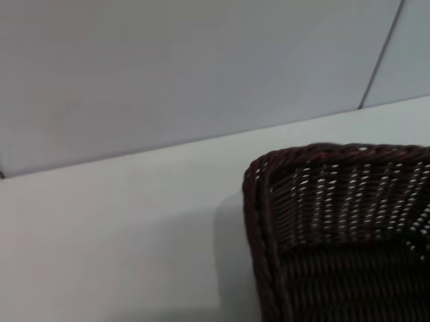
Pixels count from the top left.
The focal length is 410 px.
Seen from the camera, the basket located at x=336, y=222 lies at a depth of 42.6 centimetres.
Between pixel x=413, y=99 and pixel x=77, y=117, the one that lies farther from the camera is pixel x=413, y=99.
When pixel x=367, y=51 and pixel x=79, y=259 are compared by distance to the camera, the closer is pixel x=79, y=259.
